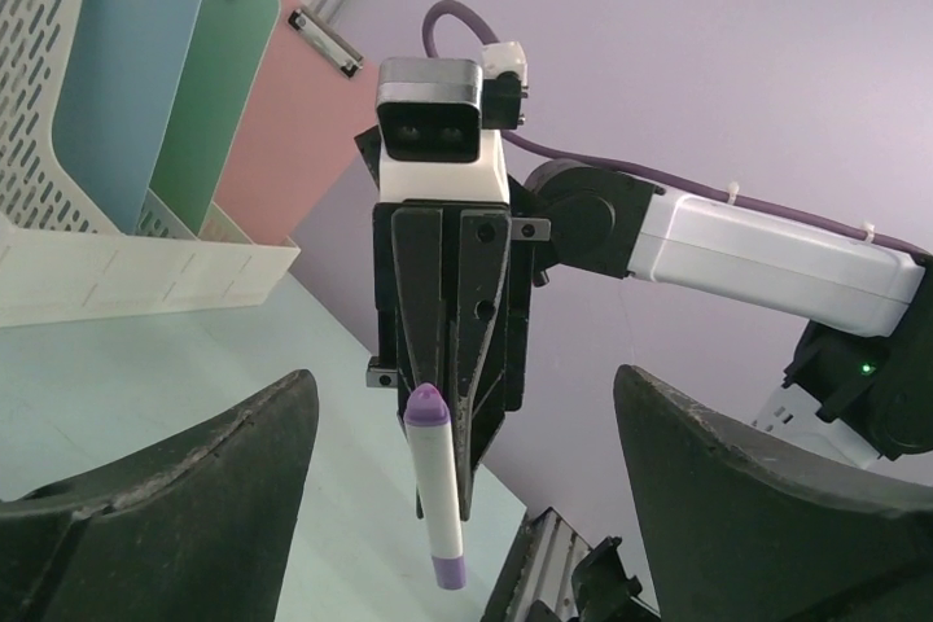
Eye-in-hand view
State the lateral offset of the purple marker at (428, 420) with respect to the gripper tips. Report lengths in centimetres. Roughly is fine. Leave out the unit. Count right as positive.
-1

